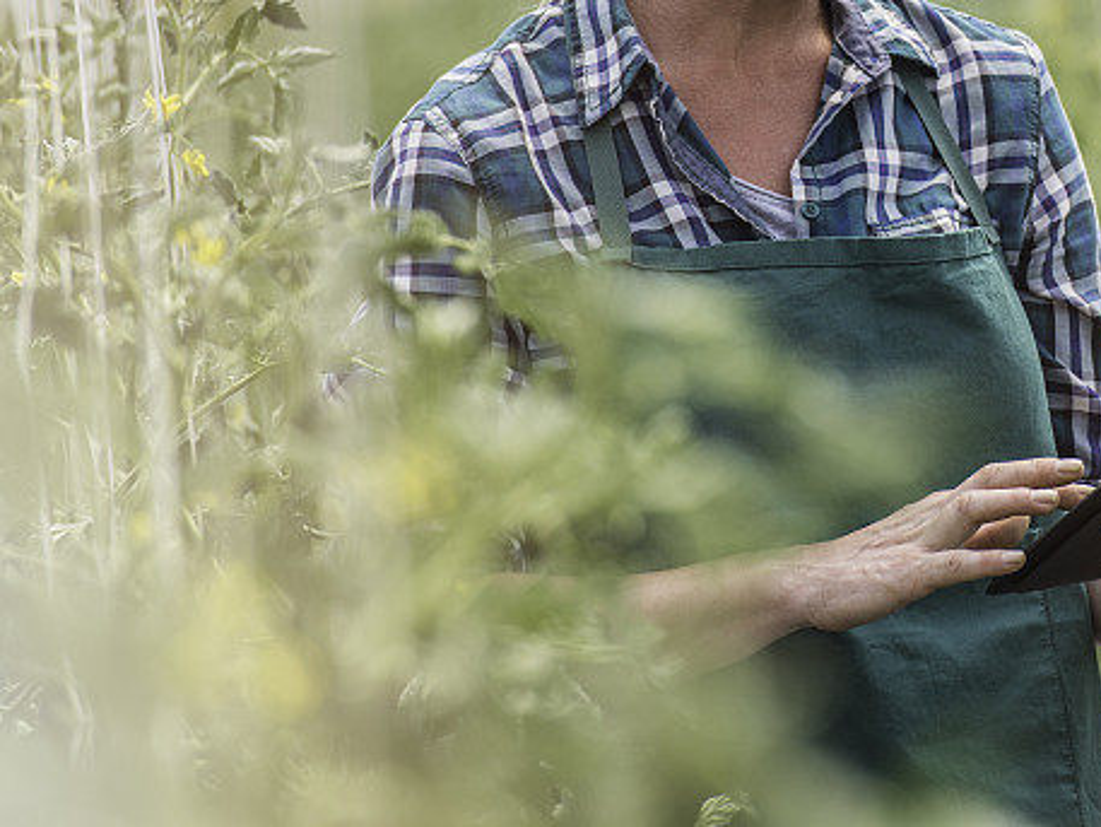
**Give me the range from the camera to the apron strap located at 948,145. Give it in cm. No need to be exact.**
I'd estimate 143 cm.

